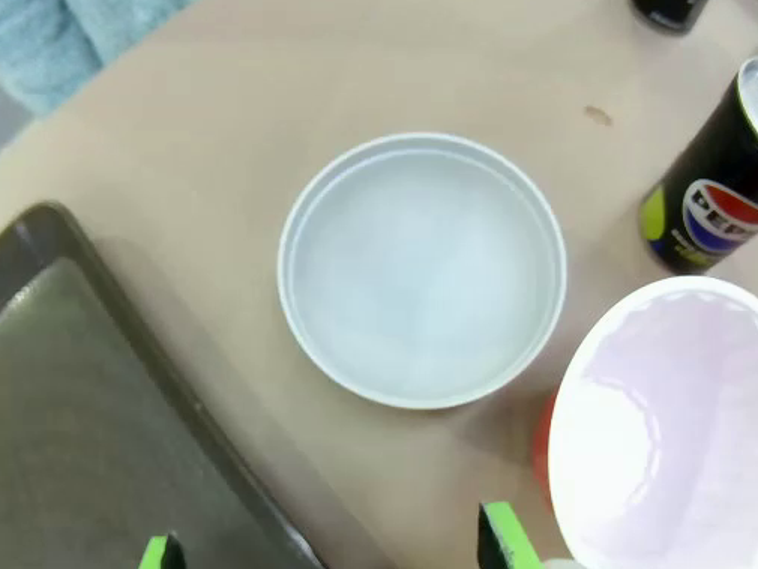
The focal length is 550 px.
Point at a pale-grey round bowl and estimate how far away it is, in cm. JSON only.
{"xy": [422, 269], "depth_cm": 25.0}
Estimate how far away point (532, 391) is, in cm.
23.0
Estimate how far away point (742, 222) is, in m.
0.16
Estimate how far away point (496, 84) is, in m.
0.27
